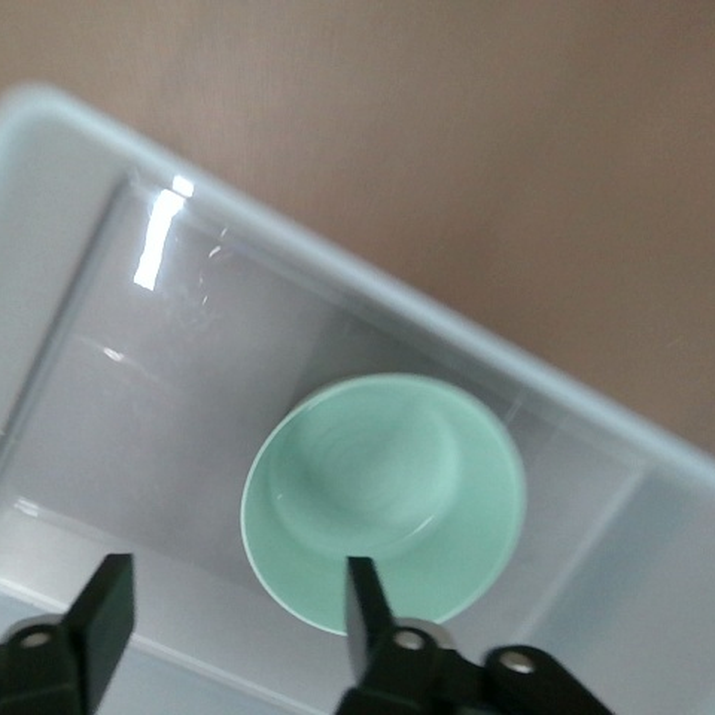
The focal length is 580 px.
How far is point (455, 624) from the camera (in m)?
0.297
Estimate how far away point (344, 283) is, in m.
0.256
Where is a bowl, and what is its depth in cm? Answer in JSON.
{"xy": [383, 499], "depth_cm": 27.5}
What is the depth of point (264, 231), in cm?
25.0
